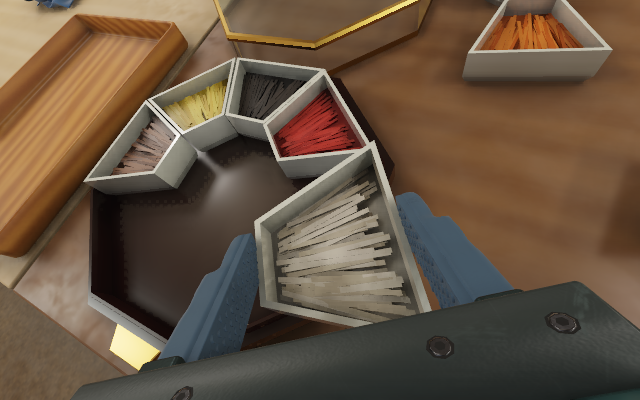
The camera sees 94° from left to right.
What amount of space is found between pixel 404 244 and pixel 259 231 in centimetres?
7.2

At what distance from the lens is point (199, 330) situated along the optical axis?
0.310 ft

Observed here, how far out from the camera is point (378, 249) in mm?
153

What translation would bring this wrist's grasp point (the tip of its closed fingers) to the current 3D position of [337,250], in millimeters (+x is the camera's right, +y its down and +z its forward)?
(6, 10, 2)

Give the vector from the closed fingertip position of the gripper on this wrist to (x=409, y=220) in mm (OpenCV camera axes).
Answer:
(33, -8, -31)

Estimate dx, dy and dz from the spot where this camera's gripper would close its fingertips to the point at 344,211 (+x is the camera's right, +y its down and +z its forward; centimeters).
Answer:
(1.0, -1.0, 1.1)

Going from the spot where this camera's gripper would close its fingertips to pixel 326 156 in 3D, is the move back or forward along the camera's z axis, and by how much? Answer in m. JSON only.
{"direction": "forward", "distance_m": 0.085}

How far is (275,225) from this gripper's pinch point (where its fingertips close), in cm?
3.2

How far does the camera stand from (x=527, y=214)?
8.97 inches

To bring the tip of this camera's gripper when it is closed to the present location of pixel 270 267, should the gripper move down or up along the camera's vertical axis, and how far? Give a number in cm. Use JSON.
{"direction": "down", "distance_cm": 1.9}

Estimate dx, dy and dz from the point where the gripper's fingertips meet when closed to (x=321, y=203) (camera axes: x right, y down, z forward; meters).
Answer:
(-0.003, -0.014, 0.017)

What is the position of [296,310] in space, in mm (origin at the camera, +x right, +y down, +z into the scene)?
(-10, 49, 133)

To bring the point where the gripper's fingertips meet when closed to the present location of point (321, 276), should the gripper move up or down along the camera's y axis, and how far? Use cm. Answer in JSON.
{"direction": "down", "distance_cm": 2.2}

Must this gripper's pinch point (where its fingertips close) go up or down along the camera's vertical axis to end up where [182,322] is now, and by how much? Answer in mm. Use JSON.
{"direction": "down", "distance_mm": 25}

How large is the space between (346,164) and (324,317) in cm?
7.8

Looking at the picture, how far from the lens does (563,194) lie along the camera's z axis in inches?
8.99

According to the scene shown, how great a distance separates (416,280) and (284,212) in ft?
0.246

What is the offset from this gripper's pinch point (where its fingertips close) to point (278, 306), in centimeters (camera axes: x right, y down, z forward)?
(-2.2, 3.2, -1.6)

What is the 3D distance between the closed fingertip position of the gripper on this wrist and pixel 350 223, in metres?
0.016

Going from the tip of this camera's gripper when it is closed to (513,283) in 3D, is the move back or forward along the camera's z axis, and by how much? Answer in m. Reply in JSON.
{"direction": "forward", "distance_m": 0.058}
